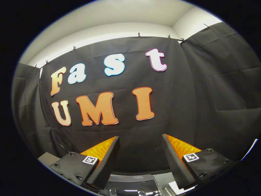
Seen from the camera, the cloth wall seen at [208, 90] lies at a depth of 606 mm.
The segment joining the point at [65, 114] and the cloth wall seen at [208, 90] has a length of 1484 mm.
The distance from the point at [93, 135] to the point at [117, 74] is 701 mm.
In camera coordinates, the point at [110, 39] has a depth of 775 mm.
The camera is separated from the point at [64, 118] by 768 mm.
